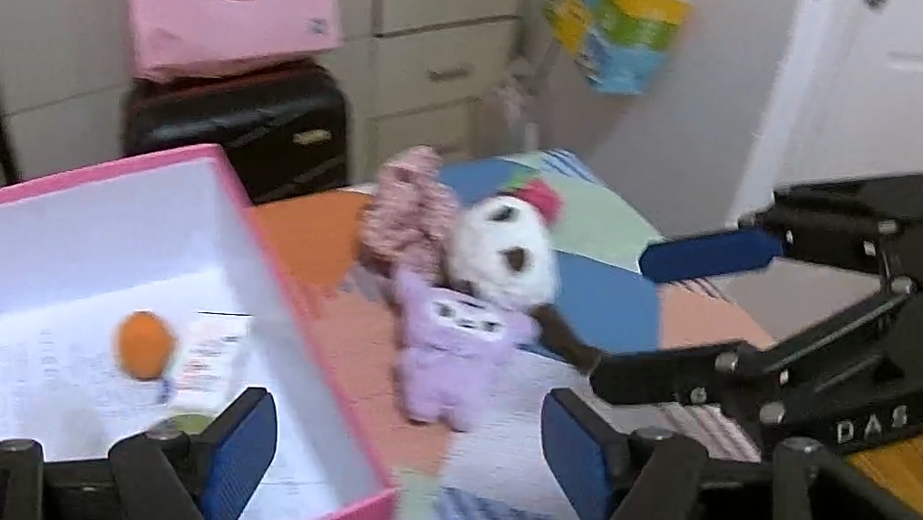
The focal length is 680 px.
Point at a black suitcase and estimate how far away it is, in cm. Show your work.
Pixel: (239, 129)
Opposite edges: (121, 151), (350, 123)
Apparent size = sqrt((350 - 121)^2 + (151 - 123)^2) = 231 px
Real size: about 35.9 cm
Depth = focal length * real size / apparent size = 680 * 35.9 / 231 = 105.7 cm
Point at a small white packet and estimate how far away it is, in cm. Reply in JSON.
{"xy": [212, 355], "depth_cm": 40.8}
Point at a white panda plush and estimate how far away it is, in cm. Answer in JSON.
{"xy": [504, 254], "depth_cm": 44.8}
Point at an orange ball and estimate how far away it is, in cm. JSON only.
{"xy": [141, 343], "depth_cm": 40.1}
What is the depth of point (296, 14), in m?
0.99
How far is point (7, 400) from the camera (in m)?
0.38
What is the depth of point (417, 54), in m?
1.33
